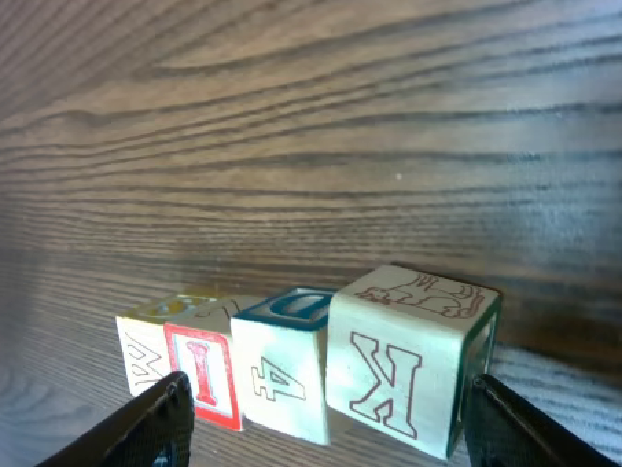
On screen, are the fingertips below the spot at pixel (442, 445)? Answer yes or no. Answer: no
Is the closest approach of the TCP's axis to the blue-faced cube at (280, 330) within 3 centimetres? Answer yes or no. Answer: yes
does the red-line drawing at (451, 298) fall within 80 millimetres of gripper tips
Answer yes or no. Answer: yes
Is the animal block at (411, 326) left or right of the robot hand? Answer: right
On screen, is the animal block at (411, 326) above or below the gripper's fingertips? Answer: above
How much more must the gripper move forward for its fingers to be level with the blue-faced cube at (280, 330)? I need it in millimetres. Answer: 18
